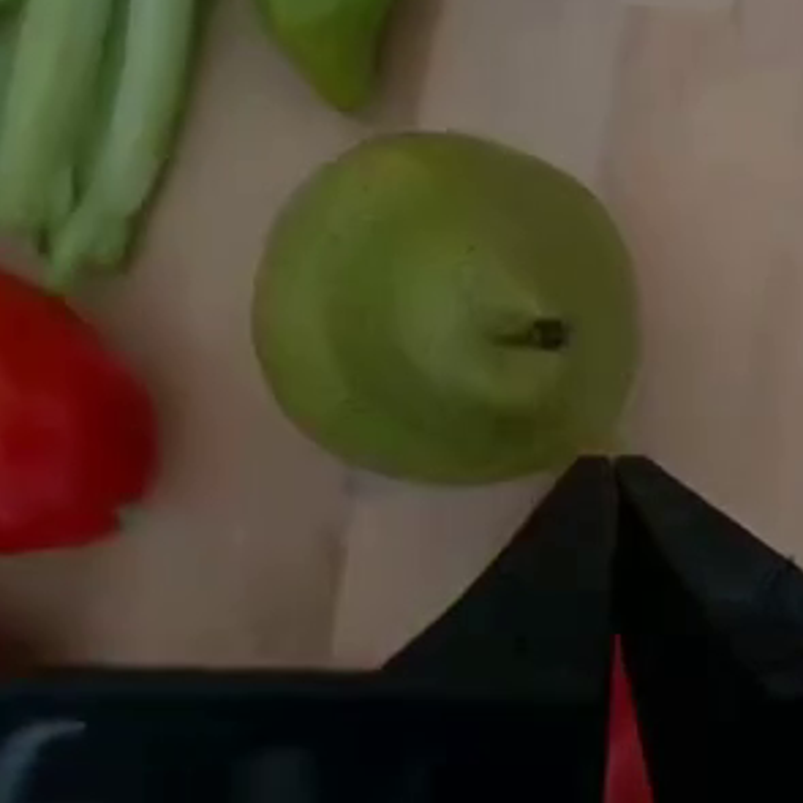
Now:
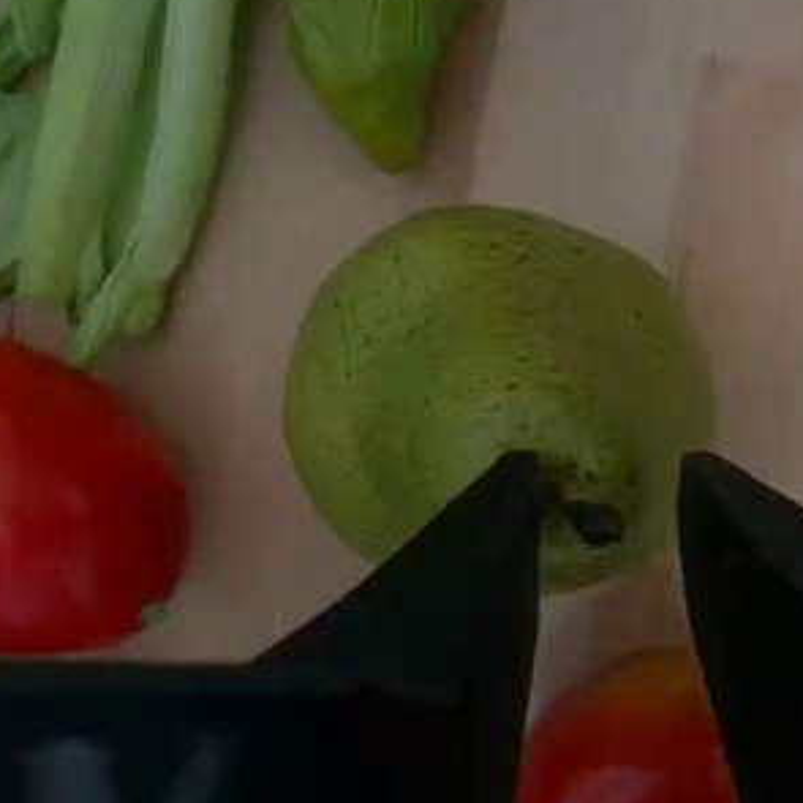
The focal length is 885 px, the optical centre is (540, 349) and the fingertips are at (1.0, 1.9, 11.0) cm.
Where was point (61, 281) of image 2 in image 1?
[33, 212]
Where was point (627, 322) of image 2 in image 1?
[567, 229]
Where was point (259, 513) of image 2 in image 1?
[223, 431]
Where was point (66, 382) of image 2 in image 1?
[41, 307]
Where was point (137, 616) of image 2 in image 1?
[112, 516]
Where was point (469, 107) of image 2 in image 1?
[414, 57]
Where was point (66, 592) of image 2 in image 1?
[46, 494]
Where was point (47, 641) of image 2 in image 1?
[30, 538]
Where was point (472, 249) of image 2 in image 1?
[427, 159]
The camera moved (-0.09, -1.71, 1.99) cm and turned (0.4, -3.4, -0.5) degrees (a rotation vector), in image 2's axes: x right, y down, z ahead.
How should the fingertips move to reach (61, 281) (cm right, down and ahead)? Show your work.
Same point in image 1: (33, 212)
Lens distortion: small
With the camera's turn undone = (33, 212) rotated by (-0.4, 3.4, 0.5) degrees = (102, 218)
Parallax in y = 218 - 281 = -63 px
Pixels from centre = 218 - 349 = -131 px
Depth = (focal length * move down - pixels from centre * move ahead) / parallax = (885 * (-1.71) - (-131) * 1.99) / (-63) = (-1513.35 - (-260.69)) / (-63) = -1252.66 / (-63) = 19.9 cm
Right of the camera = (x - centre x) * depth / focal length = (61 - 540) * 19.9 / 885 = -10.8 cm
Down from the camera = (y - centre y) * depth / focal length = (281 - 349) * 19.9 / 885 = -1.5 cm
Offset = (right, down, depth) - fingertips = (-10.8, -1.5, 19.9) - (1.0, 1.9, 11.0) = (-11.8, -3.4, 8.9) cm
Between the fingers? no
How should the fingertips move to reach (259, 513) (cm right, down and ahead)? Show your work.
Same point in image 1: (223, 431)
Lens distortion: small
With the camera's turn undone = (223, 431) rotated by (-0.4, 3.4, 0.5) degrees = (280, 433)
Parallax in y = 433 - 513 = -80 px
Pixels from centre = 433 - 349 = 84 px
Depth = (focal length * move down - pixels from centre * move ahead) / parallax = (885 * (-1.71) - 84 * 1.99) / (-80) = (-1513.35 - 167.16) / (-80) = -1680.51 / (-80) = 21.0 cm
Right of the camera = (x - centre x) * depth / focal length = (259 - 540) * 21.0 / 885 = -6.7 cm
Down from the camera = (y - centre y) * depth / focal length = (513 - 349) * 21.0 / 885 = 3.9 cm
Offset = (right, down, depth) - fingertips = (-6.7, 3.9, 21.0) - (1.0, 1.9, 11.0) = (-7.7, 2.0, 10.0) cm
Between the fingers? no
